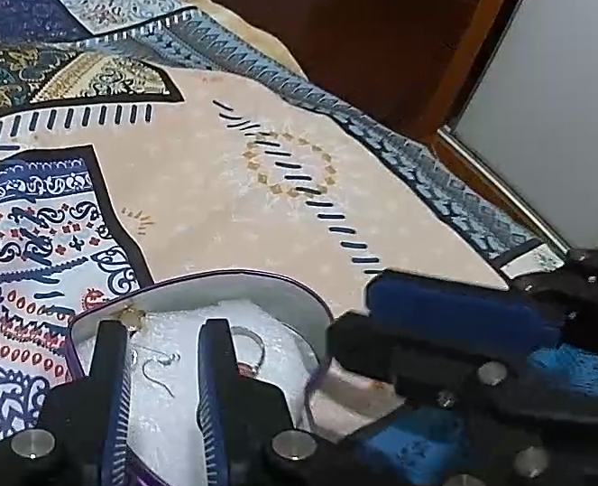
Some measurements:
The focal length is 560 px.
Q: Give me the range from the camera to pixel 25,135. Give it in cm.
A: Approx. 24.4 centimeters.
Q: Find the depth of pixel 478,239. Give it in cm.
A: Approx. 31.4 centimeters.
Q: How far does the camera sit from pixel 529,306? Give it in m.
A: Approx. 0.143 meters.
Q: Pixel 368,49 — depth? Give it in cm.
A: Approx. 175.7 centimeters.
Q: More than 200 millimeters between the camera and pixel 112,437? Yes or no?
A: No.
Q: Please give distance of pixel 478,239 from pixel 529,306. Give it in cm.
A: Approx. 17.7 centimeters.
